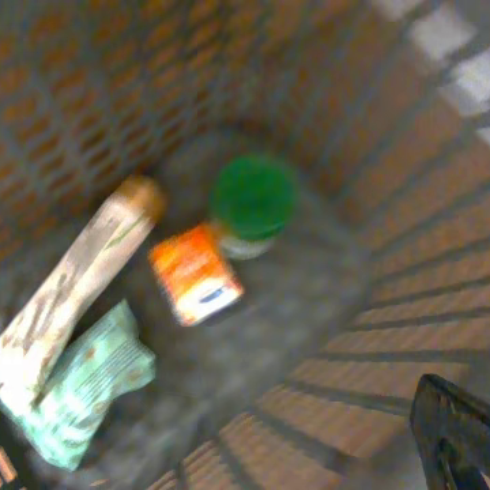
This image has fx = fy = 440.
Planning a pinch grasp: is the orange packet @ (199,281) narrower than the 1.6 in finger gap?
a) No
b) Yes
a

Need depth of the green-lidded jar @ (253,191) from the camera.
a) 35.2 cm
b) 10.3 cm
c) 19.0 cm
a

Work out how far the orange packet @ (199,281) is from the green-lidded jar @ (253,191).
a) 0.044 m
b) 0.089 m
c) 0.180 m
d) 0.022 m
b

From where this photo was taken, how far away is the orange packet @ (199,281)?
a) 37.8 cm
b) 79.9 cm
a

